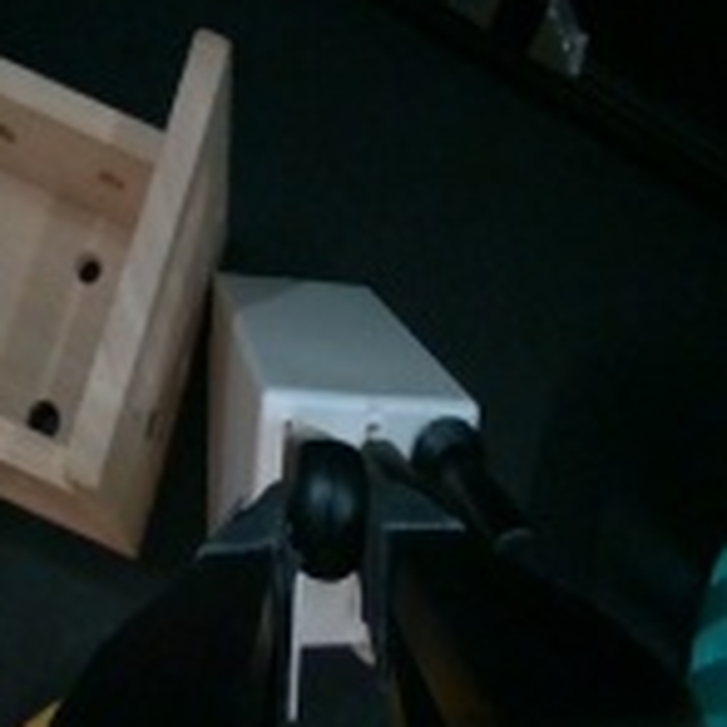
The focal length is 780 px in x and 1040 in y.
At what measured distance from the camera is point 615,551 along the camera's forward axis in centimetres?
38.6

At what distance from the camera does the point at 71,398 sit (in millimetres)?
347

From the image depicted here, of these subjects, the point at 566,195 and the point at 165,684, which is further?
the point at 566,195

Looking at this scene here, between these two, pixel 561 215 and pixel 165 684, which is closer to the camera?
pixel 165 684

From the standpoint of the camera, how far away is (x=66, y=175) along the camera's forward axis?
0.347 m

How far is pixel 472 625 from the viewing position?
91 millimetres

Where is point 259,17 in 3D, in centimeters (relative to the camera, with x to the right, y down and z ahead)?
(-5.7, -14.0, 42.3)

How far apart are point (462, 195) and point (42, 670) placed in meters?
0.271

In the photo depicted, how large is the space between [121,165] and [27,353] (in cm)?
8.3

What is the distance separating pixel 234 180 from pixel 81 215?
7.8 cm

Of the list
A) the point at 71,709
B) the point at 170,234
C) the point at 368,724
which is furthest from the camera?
the point at 368,724

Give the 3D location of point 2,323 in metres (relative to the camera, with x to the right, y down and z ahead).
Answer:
(-0.168, -0.014, 0.349)

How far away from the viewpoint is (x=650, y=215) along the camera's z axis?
43.5 centimetres

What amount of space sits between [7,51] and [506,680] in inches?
15.73

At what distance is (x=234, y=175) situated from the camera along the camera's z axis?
1.308 feet

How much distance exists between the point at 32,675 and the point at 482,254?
267 millimetres

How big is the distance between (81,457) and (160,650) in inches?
6.28

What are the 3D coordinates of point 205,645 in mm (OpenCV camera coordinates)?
(-18, 24, 86)

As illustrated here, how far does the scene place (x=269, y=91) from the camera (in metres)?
0.413

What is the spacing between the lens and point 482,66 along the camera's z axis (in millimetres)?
438

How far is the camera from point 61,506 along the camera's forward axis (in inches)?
12.23

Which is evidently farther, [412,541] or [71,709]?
[412,541]

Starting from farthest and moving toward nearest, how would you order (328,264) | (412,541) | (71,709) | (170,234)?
(328,264) → (170,234) → (412,541) → (71,709)
